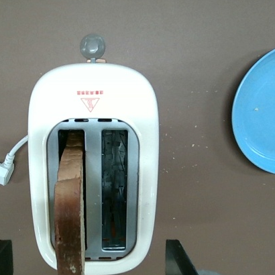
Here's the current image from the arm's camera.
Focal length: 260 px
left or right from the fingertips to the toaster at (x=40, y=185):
left
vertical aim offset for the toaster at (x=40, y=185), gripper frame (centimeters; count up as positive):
+1.7
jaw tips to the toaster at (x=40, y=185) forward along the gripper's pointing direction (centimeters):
9.1
